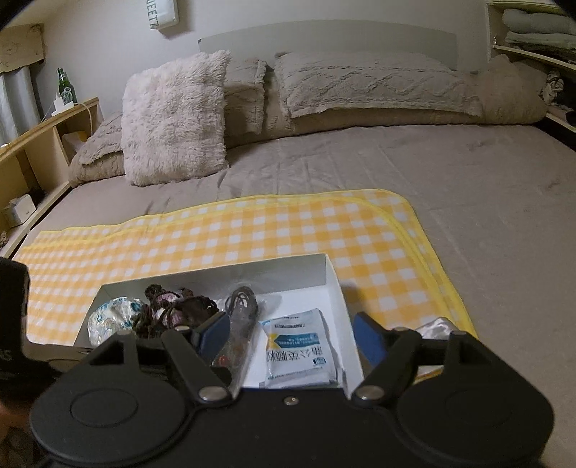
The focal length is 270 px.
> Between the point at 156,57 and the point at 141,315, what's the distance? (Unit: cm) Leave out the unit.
114.0
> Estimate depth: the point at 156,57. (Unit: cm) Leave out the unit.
81.9
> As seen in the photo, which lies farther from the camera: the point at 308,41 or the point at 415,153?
point at 308,41
